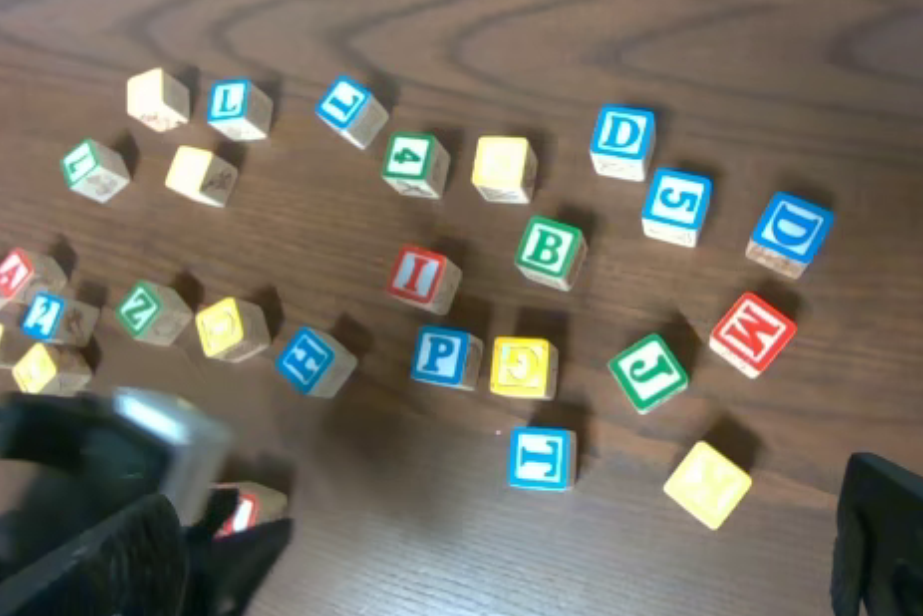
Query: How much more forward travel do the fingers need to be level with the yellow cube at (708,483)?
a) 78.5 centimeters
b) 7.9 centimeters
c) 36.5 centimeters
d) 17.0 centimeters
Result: d
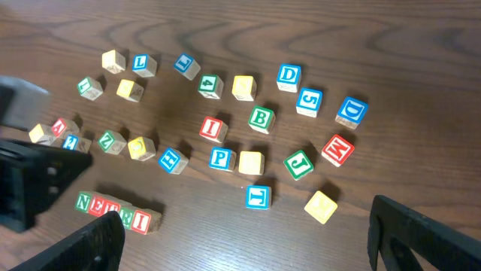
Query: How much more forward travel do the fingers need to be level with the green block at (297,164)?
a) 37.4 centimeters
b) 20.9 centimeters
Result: b
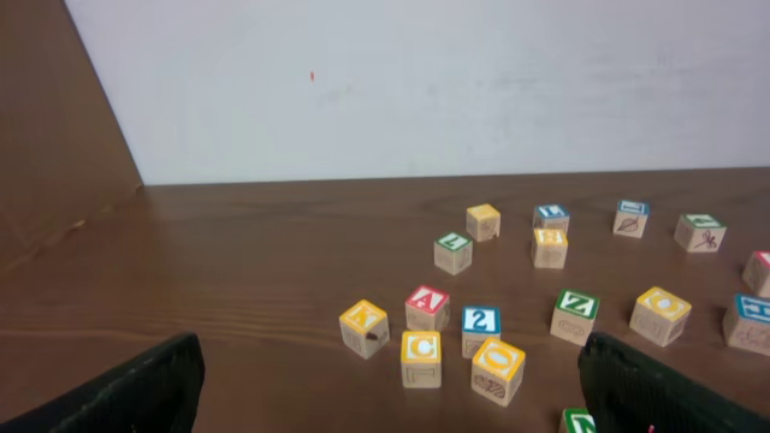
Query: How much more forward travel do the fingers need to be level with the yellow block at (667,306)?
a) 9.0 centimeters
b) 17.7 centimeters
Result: b
